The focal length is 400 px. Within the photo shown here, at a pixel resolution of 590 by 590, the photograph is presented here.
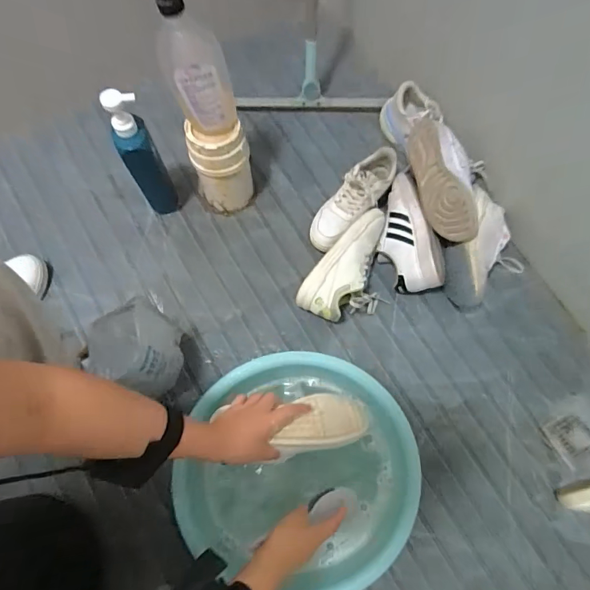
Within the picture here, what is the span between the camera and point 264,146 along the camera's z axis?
36.63 inches

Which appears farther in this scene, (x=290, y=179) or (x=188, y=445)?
(x=290, y=179)

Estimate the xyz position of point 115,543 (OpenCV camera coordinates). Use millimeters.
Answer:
(-314, 438, 662)

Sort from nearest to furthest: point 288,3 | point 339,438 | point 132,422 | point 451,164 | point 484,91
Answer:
point 132,422
point 339,438
point 451,164
point 484,91
point 288,3

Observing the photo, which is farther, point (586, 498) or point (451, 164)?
point (451, 164)

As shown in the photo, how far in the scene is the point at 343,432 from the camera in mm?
586

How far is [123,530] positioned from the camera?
2.218 ft

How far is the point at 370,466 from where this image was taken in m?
0.648

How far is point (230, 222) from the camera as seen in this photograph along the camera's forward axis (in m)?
0.907

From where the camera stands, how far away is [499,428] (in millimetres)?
740

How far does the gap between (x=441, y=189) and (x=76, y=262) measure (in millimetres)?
777

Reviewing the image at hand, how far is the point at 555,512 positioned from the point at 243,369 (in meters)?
0.620

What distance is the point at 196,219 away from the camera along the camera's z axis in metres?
0.889

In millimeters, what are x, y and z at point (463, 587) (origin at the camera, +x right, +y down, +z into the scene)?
(293, 509, 618)

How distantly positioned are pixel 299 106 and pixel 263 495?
84.3cm

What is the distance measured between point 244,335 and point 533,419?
1.956ft

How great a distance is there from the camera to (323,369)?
2.175ft

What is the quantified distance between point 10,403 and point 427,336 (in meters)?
0.691

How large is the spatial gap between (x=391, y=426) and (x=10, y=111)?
1069 millimetres

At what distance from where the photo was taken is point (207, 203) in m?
0.909

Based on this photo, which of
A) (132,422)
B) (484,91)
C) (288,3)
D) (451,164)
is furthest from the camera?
(288,3)

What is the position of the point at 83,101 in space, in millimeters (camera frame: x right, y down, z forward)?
(-473, -424, 980)

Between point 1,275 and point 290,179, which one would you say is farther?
point 290,179
